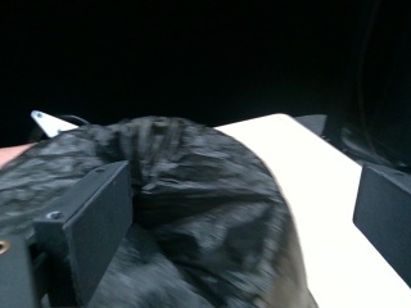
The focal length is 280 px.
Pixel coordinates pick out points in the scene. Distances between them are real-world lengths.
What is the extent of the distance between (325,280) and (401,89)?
55.78 inches

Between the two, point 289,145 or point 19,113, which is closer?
point 289,145

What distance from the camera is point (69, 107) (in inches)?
46.25

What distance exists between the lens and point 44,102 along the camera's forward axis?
113.2 centimetres

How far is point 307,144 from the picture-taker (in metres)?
0.599

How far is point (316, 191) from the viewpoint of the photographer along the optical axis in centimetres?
47.8

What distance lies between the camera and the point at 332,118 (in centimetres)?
161.8

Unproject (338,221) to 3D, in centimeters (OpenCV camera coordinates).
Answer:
(20.5, 10.4, 42.1)

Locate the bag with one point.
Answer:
(200, 192)

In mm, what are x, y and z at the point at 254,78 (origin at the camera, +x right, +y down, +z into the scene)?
(253, -382, 1411)

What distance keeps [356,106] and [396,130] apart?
246 mm

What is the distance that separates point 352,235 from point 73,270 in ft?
1.390

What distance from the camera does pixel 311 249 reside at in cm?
38.2

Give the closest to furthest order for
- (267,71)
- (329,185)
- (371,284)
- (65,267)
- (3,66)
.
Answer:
(65,267)
(371,284)
(329,185)
(3,66)
(267,71)

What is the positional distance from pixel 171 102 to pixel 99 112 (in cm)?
32.0

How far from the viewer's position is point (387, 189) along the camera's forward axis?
83 mm

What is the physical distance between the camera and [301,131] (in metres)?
0.644

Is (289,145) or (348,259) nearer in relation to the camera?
(348,259)
